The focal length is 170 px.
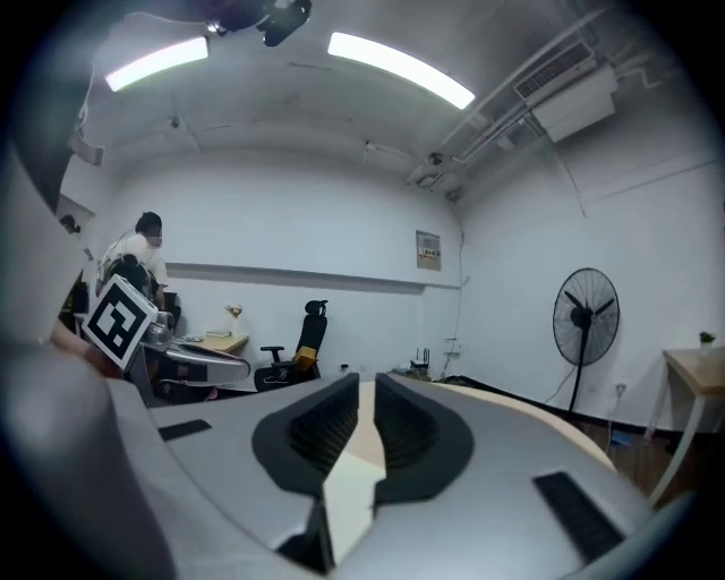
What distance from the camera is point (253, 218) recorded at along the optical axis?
1.615 metres

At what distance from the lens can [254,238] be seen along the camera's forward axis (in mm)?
1609

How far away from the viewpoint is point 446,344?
7.556 feet

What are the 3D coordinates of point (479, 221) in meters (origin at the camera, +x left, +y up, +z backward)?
(-1.711, 1.027, -2.175)

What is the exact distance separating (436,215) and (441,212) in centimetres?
14.2

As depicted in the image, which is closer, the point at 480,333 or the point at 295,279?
the point at 295,279

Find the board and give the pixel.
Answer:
[351, 493]

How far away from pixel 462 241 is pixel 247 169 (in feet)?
10.636

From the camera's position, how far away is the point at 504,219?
1.794 meters

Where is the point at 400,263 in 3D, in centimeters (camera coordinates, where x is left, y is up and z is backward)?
(-45.2, 34.2, -214.3)

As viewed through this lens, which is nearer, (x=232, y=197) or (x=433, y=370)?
(x=232, y=197)

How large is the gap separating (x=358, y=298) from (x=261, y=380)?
132.9 centimetres

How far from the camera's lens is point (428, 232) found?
234.9cm

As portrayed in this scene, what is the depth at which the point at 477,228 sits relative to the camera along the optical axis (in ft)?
7.278

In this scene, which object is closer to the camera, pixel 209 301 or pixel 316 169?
pixel 209 301

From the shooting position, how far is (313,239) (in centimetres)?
181.5

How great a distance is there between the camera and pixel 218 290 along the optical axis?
1507 millimetres

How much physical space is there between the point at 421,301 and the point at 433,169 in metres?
1.917
